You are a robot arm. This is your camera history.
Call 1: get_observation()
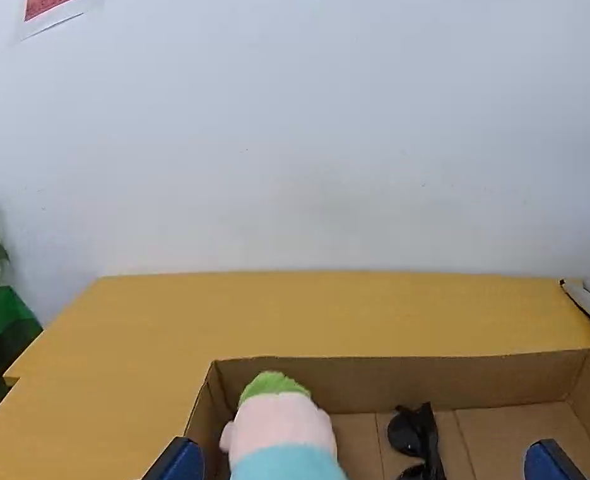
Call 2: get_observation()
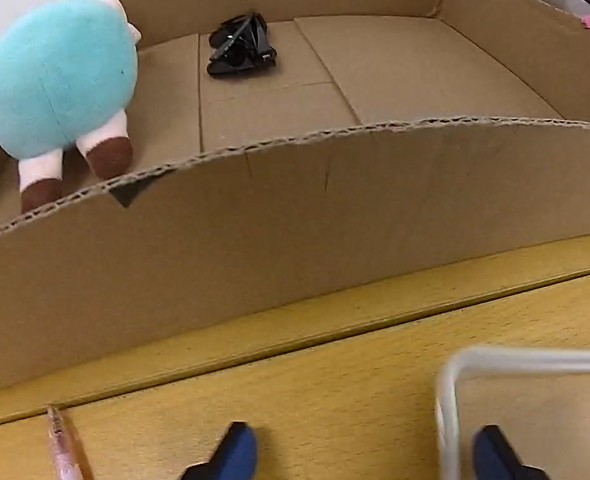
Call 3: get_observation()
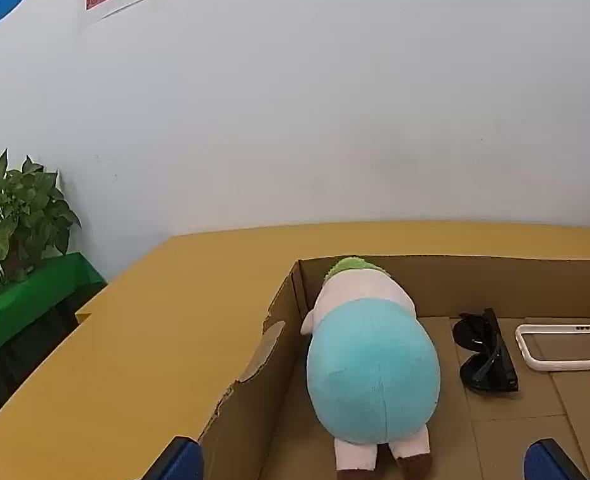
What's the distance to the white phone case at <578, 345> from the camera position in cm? roughly 31.9 cm
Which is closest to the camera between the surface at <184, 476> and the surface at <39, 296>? the surface at <184, 476>
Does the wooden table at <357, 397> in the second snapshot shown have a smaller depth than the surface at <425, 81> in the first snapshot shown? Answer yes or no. yes
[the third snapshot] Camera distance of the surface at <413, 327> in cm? roughly 24.5 cm
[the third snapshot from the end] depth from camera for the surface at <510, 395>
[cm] roughly 36.5 cm
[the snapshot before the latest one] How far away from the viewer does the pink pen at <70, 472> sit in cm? roughly 9.9 cm
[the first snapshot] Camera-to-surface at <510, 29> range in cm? roughly 60.7 cm
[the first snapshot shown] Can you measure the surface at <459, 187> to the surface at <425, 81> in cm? roughly 22.4 cm
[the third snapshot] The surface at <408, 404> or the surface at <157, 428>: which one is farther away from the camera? the surface at <157, 428>
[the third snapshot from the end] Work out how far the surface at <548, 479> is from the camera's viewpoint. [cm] roughly 6.8 cm
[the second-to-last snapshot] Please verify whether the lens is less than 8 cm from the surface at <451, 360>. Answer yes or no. no
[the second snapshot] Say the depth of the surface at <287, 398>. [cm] roughly 12.1 cm
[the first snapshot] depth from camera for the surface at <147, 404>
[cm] roughly 42.9 cm
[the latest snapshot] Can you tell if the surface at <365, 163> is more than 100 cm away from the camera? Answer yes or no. no
